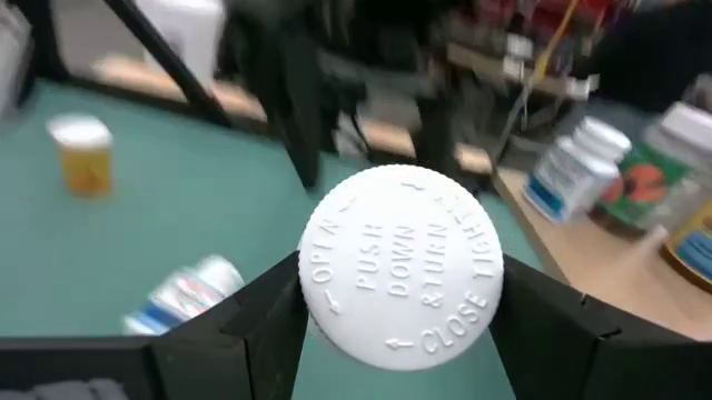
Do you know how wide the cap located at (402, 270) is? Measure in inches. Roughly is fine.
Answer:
2
